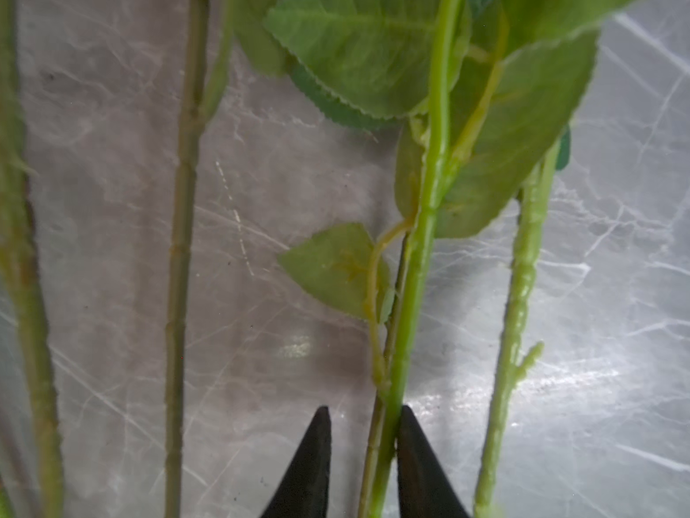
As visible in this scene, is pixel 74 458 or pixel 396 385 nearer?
pixel 396 385

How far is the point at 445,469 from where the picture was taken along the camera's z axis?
117 mm

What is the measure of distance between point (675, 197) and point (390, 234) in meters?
0.098

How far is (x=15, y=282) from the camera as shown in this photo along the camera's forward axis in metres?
0.126

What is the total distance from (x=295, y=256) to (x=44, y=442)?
13.3 cm

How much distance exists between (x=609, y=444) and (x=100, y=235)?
0.681 ft

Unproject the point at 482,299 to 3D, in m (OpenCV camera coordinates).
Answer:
(0.051, 0.014, 0.106)

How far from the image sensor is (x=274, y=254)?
0.112m

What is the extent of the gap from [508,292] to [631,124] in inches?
2.57

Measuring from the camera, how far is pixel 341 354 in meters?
0.115

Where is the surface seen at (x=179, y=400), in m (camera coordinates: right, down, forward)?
(-0.066, 0.053, 0.126)

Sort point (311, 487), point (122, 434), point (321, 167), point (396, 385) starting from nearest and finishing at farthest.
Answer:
point (311, 487)
point (396, 385)
point (321, 167)
point (122, 434)

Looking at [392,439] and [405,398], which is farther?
[405,398]

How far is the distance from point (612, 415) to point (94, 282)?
0.204 metres

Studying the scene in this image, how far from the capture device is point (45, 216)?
0.121 meters

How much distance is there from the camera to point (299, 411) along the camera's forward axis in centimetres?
12.0

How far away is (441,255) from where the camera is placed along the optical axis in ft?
0.345

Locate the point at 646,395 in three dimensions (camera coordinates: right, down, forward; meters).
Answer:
(0.112, 0.047, 0.103)

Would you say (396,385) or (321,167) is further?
(321,167)

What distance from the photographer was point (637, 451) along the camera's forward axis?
0.107 meters

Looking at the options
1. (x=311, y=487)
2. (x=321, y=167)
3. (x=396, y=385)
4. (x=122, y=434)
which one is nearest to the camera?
(x=311, y=487)

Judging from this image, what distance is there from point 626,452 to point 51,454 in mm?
233

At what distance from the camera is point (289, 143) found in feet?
0.348
